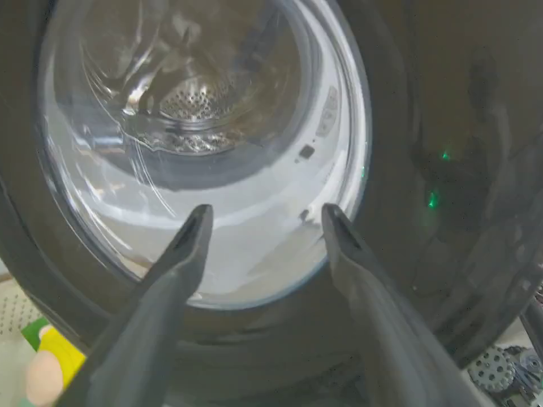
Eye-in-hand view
What distance is pixel (34, 349) from the camera at?

0.43 m.

Depth of pixel (1, 331) from the viewer?

0.41 m.

Say the depth of pixel (43, 384).

0.38 m.

